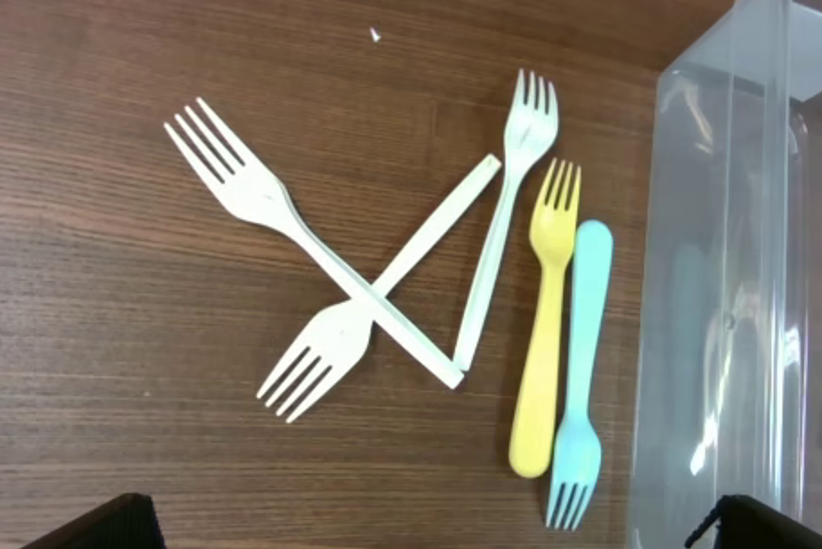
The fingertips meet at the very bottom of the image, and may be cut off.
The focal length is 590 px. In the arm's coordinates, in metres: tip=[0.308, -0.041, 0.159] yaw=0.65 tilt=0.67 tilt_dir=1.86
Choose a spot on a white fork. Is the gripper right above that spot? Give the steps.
White fork: at (328, 348)
Going straight down, the gripper lands at: (330, 453)
Gap right in the image ≈ -0.004 m
Gap up in the image ≈ 0.044 m
Image right, in the arm's axes = (cos(yaw), sin(yaw)) = (cos(0.65), sin(0.65)) = (0.796, 0.605)
Image up, in the arm's axes = (-sin(yaw), cos(yaw)) = (-0.605, 0.796)
Move = gap right × image right + gap up × image up = -0.004 × (0.796, 0.605) + 0.044 × (-0.605, 0.796) = (-0.030, 0.033) m
Target = tip + move = (0.308, -0.041) + (-0.030, 0.033) = (0.278, -0.008) m
Distance to move = √((-0.030)² + 0.033²) = 0.045 m
Lined up (within 0.02 m)? 0.045 ≥ 0.02, so no
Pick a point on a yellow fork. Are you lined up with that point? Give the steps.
Yellow fork: at (556, 207)
Going straight down, the gripper lands at: (330, 453)
Gap right in the image ≈ 0.112 m
Gap up in the image ≈ 0.124 m
Image right, in the arm's axes = (cos(yaw), sin(yaw)) = (cos(0.65), sin(0.65)) = (0.796, 0.605)
Image up, in the arm's axes = (-sin(yaw), cos(yaw)) = (-0.605, 0.796)
Move = gap right × image right + gap up × image up = 0.112 × (0.796, 0.605) + 0.124 × (-0.605, 0.796) = (0.014, 0.166) m
Target = tip + move = (0.308, -0.041) + (0.014, 0.166) = (0.322, 0.125) m
Distance to move = √(0.014² + 0.166²) = 0.167 m
Lined up (within 0.02 m)? 0.167 ≥ 0.02, so no
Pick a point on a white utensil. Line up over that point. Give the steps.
White utensil: at (241, 180)
Going straight down, the gripper lands at: (330, 453)
Gap right in the image ≈ -0.045 m
Gap up in the image ≈ 0.119 m
Image right, in the arm's axes = (cos(yaw), sin(yaw)) = (cos(0.65), sin(0.65)) = (0.796, 0.605)
Image up, in the arm's axes = (-sin(yaw), cos(yaw)) = (-0.605, 0.796)
Move = gap right × image right + gap up × image up = -0.045 × (0.796, 0.605) + 0.119 × (-0.605, 0.796) = (-0.108, 0.067) m
Target = tip + move = (0.308, -0.041) + (-0.108, 0.067) = (0.200, 0.026) m
Distance to move = √((-0.108)² + 0.067²) = 0.127 m
Already lined up (within 0.02 m)? 0.127 ≥ 0.02, so no
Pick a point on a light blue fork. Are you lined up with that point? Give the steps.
Light blue fork: at (576, 465)
Going straight down, the gripper lands at: (330, 453)
Gap right in the image ≈ 0.117 m
Gap up in the image ≈ -0.006 m
Image right, in the arm's axes = (cos(yaw), sin(yaw)) = (cos(0.65), sin(0.65)) = (0.796, 0.605)
Image up, in the arm's axes = (-sin(yaw), cos(yaw)) = (-0.605, 0.796)
Move = gap right × image right + gap up × image up = 0.117 × (0.796, 0.605) + (-0.006) × (-0.605, 0.796) = (0.097, 0.066) m
Target = tip + move = (0.308, -0.041) + (0.097, 0.066) = (0.405, 0.025) m
Distance to move = √(0.097² + 0.066²) = 0.117 m
Lined up (within 0.02 m)? 0.117 ≥ 0.02, so no
